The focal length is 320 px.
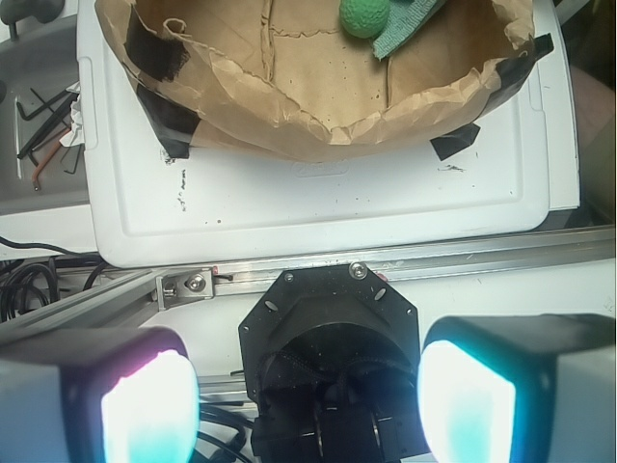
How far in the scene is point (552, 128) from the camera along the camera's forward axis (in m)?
0.280

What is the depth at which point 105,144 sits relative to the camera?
26.9 cm

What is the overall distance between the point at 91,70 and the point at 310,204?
0.231 m

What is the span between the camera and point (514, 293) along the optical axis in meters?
0.273

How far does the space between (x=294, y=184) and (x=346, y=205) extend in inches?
1.89

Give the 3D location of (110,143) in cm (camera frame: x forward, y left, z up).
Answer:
(26.9, 15.9, 8.0)

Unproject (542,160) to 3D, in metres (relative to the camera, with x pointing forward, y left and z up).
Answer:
(0.279, -0.232, 0.070)

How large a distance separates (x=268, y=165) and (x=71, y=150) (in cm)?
17.9

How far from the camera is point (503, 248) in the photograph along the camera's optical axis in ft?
0.902

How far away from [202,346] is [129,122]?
20.4cm

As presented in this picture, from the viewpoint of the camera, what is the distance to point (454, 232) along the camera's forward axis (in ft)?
0.898

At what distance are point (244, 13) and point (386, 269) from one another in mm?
252

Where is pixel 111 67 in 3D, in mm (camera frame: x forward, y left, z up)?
(272, 163, 151)

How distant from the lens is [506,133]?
10.97 inches

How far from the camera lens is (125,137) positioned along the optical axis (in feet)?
0.888

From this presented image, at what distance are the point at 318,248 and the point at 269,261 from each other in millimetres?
43

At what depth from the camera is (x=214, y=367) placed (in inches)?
10.37

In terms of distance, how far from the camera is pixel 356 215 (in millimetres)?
273
